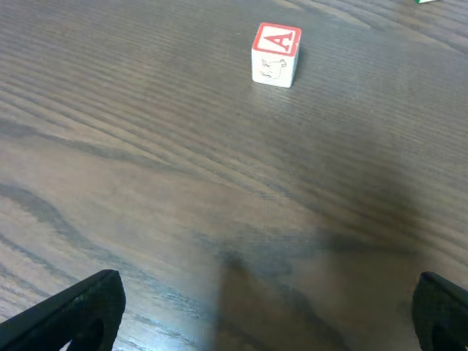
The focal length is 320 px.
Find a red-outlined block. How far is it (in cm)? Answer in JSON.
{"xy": [277, 40], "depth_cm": 22.0}
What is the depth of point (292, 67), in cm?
22.1
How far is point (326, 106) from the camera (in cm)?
23.3
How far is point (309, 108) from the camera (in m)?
0.231
